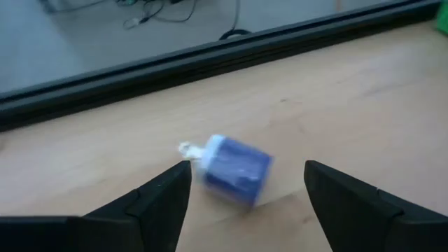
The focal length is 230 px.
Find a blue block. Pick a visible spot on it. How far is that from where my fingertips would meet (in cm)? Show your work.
Where the fingertips would meet: at (246, 167), depth ≈ 11.0 cm
Blue block: at (235, 170), depth ≈ 11.0 cm
Forward = object depth − fingertip depth = 11.0 − 11.0 = 0.0 cm
Right of the fingertips ≈ -0.5 cm
Down from the fingertips ≈ 0.1 cm
Straight-line distance = √(forward² + right² + down²) = √(0.0² + (-0.5)² + 0.1²) = 0.5 cm
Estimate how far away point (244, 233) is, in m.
0.120
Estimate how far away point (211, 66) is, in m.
0.188
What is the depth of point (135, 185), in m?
0.137
